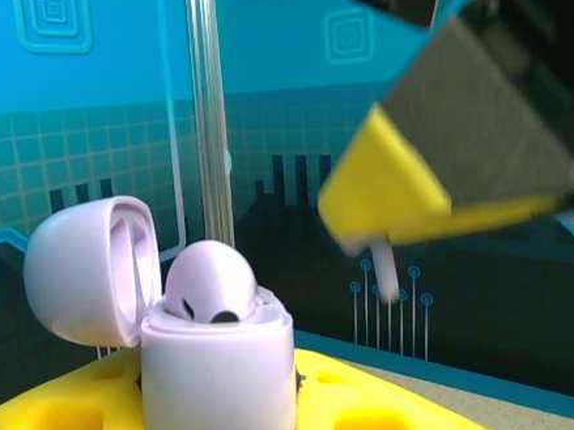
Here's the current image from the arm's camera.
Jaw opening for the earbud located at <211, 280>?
1.3 cm.
